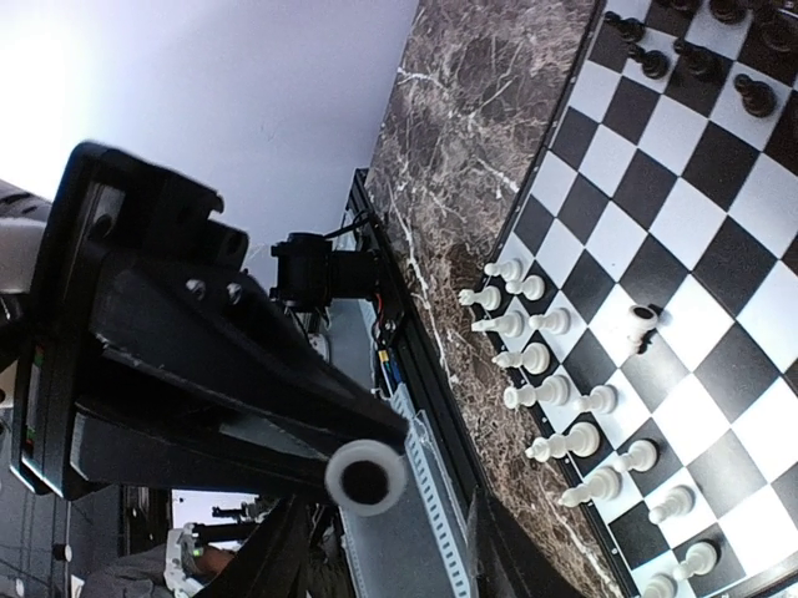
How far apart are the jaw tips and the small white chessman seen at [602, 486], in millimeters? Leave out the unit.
155
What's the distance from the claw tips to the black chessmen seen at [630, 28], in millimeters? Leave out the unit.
242
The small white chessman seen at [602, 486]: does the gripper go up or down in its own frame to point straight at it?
down
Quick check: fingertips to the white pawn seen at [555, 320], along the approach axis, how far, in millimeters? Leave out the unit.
147
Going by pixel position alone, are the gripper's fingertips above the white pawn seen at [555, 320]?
no
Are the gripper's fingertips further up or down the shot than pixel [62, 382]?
down
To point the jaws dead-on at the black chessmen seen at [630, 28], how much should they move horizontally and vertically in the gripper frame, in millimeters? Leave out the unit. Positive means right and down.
126, -143
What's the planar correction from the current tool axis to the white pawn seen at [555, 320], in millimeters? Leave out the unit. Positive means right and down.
97, 26
